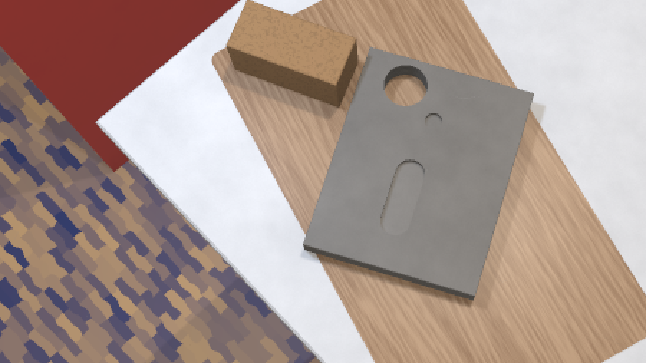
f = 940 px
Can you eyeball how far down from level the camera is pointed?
72°
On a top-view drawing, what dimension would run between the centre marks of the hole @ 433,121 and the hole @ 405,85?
4 cm
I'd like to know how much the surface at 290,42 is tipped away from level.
0°
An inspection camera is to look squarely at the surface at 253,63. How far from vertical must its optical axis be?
90°
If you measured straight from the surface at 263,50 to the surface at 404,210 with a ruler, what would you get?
16 cm
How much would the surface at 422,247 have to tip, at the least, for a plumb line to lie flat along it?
90°
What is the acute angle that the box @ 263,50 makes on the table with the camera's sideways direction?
22°
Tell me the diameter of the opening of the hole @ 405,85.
3 cm
